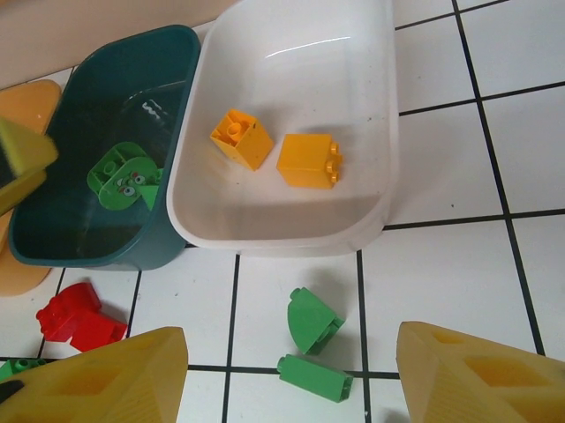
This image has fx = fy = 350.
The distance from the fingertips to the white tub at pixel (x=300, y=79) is 298 mm.
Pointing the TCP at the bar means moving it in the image down.
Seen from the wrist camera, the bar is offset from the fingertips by 17 mm to the right.
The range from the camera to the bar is 205 mm.
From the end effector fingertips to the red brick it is 285 mm.
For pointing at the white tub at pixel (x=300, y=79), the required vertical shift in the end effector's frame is up.
